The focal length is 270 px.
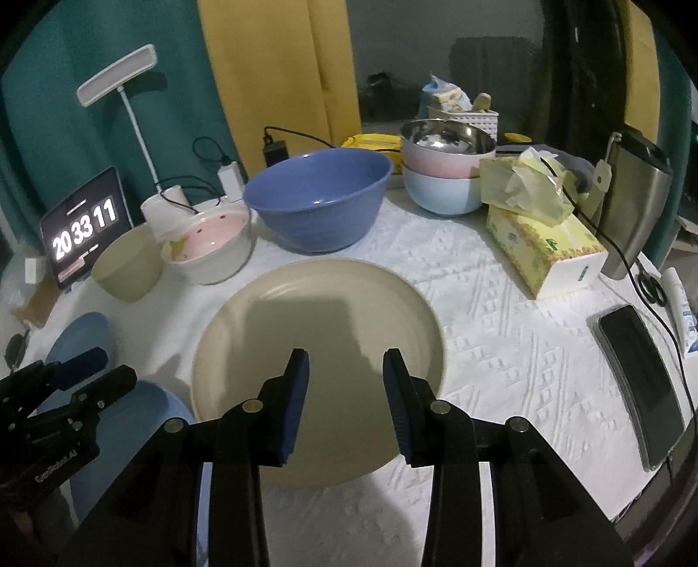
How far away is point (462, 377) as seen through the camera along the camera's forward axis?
175mm

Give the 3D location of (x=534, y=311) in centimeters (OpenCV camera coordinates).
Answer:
(17.0, 2.4, 19.9)

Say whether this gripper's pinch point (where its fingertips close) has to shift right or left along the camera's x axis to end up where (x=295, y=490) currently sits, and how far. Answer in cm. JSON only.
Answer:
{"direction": "left", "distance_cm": 3.4}

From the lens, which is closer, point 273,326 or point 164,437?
point 164,437

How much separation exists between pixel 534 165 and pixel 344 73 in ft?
1.057

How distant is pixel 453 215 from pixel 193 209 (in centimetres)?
43.0

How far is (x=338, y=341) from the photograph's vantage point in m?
0.217

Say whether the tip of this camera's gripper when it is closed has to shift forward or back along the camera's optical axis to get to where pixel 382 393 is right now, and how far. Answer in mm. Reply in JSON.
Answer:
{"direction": "forward", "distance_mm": 48}

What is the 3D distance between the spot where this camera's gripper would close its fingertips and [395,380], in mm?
40

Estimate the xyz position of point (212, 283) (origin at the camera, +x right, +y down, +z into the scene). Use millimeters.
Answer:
(-161, -1, 295)

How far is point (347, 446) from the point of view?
152 millimetres

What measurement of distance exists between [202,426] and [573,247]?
278 mm

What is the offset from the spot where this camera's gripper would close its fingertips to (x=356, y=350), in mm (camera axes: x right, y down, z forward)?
(7, 15, 79)

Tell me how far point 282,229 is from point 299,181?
0.384ft

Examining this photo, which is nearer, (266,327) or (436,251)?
(266,327)

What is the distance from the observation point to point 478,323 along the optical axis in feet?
0.671

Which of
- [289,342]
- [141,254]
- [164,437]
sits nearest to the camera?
[164,437]

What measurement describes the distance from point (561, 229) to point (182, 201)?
55.1 cm

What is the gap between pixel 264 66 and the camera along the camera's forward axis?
0.298 meters

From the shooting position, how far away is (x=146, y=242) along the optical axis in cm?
27.9

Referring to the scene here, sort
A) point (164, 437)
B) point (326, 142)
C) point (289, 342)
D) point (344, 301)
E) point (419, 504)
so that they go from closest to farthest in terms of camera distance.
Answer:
point (164, 437), point (419, 504), point (289, 342), point (344, 301), point (326, 142)

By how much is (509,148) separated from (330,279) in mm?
349

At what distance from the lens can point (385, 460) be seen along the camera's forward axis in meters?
0.134

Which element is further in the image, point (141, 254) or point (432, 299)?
point (141, 254)

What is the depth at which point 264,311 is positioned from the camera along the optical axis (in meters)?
0.243

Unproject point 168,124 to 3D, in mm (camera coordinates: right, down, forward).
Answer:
(-320, -289, 342)

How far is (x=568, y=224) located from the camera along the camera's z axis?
7.42 inches
